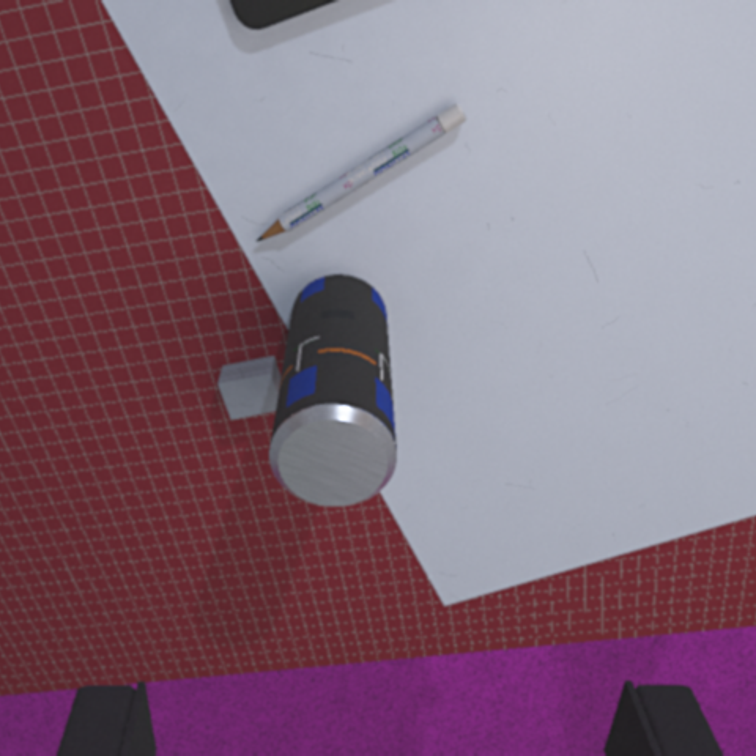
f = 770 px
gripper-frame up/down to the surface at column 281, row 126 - up by 2 cm
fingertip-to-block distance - 32 cm
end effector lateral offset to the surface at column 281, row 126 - left by 3 cm
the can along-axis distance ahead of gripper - 19 cm
